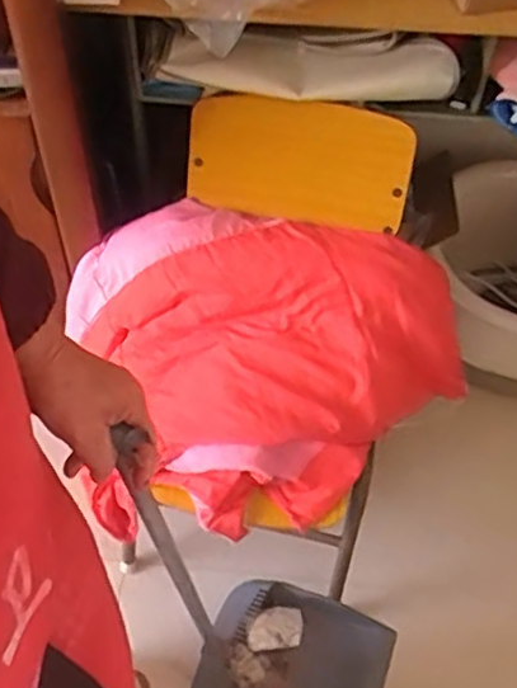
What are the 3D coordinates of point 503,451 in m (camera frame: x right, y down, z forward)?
(0.447, 0.195, 1.456)

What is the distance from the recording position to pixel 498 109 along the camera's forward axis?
1000 mm

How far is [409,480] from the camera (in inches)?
54.81

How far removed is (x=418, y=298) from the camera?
3.424ft

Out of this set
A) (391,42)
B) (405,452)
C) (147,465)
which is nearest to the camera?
(147,465)

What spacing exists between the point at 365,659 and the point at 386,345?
0.412 m

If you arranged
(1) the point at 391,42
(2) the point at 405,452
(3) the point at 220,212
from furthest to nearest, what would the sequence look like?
1. (2) the point at 405,452
2. (3) the point at 220,212
3. (1) the point at 391,42

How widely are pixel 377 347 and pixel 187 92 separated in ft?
1.395

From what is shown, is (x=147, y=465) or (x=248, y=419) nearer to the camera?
(x=147, y=465)

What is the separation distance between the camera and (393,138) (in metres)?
1.009

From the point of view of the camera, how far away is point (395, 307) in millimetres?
1036

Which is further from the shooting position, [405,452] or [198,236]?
[405,452]

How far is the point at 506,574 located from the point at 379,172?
2.500ft

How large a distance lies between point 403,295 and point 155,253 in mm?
338

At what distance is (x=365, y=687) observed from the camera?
40.73 inches

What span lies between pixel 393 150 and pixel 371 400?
1.080 ft

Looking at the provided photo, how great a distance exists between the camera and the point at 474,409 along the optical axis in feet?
4.806

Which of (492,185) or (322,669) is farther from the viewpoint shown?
(492,185)

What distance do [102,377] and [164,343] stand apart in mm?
519

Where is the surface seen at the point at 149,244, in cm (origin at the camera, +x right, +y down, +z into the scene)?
(-15.2, -13.8, 106.8)

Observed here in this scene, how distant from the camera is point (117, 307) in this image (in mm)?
1093

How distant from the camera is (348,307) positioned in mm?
1035

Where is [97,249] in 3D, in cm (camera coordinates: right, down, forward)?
(-23.6, -13.8, 112.3)
